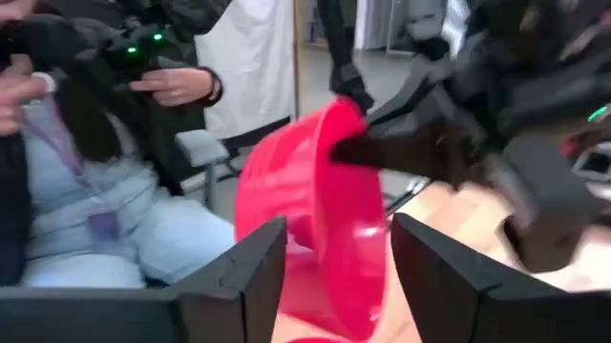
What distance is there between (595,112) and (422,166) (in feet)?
0.276

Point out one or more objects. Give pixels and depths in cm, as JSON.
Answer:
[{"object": "red mini bowl", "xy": [309, 214], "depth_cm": 12.2}]

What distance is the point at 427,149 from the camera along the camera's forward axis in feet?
0.571

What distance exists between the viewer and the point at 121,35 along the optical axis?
507 mm

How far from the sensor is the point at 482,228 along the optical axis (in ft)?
1.561

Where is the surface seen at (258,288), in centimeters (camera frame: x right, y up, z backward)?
(-1.1, -2.5, -6.8)

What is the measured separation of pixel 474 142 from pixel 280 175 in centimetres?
10.4

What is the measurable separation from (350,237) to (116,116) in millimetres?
569

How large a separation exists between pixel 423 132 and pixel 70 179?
0.647 m

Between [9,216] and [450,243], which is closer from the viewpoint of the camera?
[450,243]

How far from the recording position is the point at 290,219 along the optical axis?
4.98 inches

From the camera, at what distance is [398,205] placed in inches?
20.70

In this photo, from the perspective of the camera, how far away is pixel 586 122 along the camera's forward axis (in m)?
0.154

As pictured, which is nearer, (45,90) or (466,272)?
(466,272)

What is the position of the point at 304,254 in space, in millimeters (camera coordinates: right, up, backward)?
(-1, -33, -123)

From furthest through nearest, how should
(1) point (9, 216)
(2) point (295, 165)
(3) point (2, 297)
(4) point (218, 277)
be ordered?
(1) point (9, 216)
(2) point (295, 165)
(4) point (218, 277)
(3) point (2, 297)

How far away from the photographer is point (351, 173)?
21.4 centimetres

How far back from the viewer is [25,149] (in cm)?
53.0
